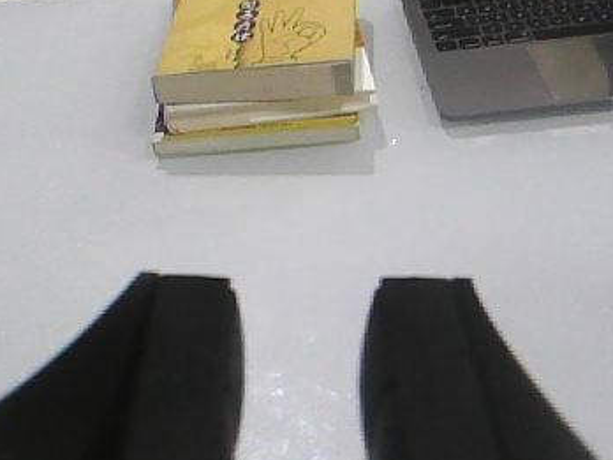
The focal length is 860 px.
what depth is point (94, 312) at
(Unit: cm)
52.8 centimeters.

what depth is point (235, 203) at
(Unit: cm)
59.2 centimeters.

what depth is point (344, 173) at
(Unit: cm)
60.7 centimeters.

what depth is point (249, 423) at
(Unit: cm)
46.1 centimeters.

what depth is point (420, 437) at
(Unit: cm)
8.5 centimeters.

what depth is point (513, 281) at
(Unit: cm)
52.0 centimeters.

